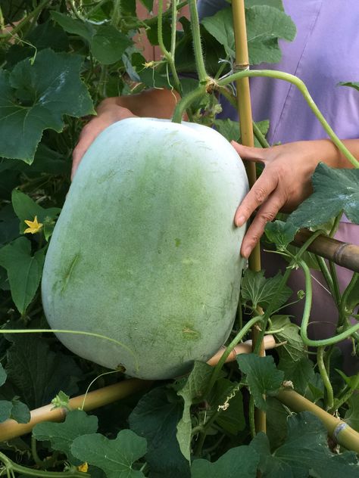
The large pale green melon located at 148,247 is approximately 0.8ft in width.
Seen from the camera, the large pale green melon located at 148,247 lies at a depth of 3.9ft.
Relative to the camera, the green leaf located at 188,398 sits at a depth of 4.0ft.
